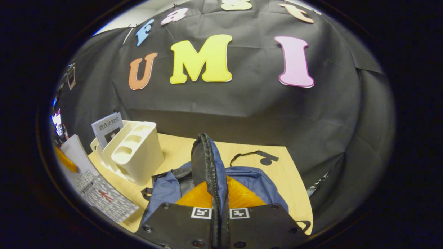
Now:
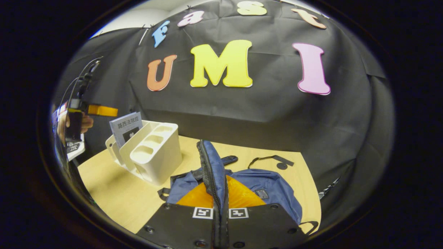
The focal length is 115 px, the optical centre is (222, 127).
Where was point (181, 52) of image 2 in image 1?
[162, 49]
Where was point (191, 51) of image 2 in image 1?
[171, 48]
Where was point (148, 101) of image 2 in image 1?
[130, 100]
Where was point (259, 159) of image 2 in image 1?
[242, 155]
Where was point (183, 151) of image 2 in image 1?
[164, 150]
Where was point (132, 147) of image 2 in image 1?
[113, 148]
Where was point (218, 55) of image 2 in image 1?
[197, 51]
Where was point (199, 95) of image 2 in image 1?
[179, 92]
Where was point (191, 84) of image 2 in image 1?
[171, 81]
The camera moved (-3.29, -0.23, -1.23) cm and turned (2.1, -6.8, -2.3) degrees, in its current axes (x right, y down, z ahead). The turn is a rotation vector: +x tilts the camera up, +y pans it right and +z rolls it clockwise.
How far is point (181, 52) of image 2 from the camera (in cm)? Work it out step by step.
Match in image 1: (162, 49)
Lens distortion: too large to triangulate
Depth by eye: about 57.9 cm
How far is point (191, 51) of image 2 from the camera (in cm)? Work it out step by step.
Match in image 1: (171, 48)
Lens distortion: too large to triangulate
Depth by eye: about 55.4 cm
